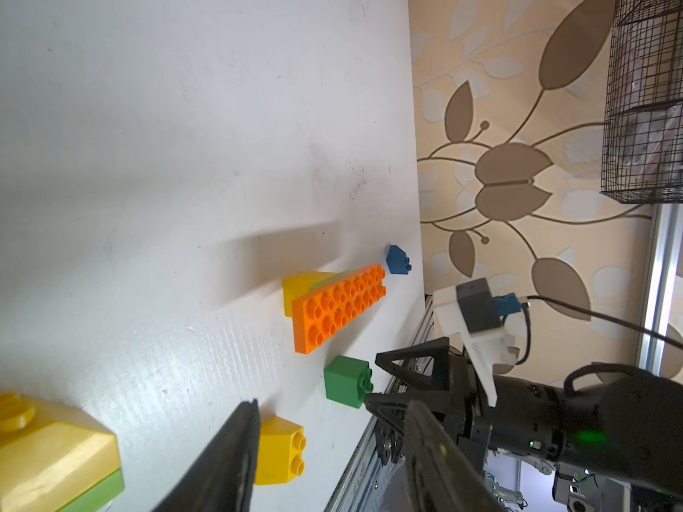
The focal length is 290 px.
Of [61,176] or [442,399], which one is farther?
[442,399]

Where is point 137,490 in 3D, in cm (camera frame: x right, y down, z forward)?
(-10.4, 11.2, 14.2)

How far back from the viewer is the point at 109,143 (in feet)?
0.425

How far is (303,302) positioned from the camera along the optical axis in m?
0.170

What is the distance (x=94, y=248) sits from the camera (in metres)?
0.125

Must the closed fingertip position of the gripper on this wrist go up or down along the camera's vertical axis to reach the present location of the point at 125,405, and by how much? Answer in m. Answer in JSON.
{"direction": "down", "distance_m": 0.019}

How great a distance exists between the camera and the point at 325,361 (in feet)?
0.980

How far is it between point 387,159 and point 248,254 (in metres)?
0.312

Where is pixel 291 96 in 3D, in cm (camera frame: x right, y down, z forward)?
(-4.3, -12.8, 24.3)

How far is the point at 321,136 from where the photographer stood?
0.934 feet

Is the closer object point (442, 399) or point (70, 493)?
point (70, 493)

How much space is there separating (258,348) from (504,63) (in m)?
0.661

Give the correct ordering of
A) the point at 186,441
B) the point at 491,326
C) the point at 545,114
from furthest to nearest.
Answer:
the point at 545,114
the point at 491,326
the point at 186,441

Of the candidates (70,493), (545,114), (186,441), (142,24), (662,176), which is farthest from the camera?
(545,114)

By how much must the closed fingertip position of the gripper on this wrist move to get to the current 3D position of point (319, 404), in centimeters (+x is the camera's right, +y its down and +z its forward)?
(-2.0, 9.1, 19.4)

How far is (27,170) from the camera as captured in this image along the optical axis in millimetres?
106

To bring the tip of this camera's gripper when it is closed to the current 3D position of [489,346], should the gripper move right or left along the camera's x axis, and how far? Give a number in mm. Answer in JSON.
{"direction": "right", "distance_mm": 130}

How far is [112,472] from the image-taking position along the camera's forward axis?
0.348 ft

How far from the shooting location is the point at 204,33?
17.0 cm

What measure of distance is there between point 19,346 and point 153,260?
57mm

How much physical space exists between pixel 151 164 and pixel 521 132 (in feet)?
2.162

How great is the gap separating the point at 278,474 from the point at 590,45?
2.432 ft

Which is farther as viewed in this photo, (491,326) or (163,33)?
(491,326)

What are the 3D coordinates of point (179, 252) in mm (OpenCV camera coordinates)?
(-92, -2, 159)

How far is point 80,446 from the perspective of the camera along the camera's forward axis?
0.320ft

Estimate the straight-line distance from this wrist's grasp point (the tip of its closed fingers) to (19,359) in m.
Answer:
0.121

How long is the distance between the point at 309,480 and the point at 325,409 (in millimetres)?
60
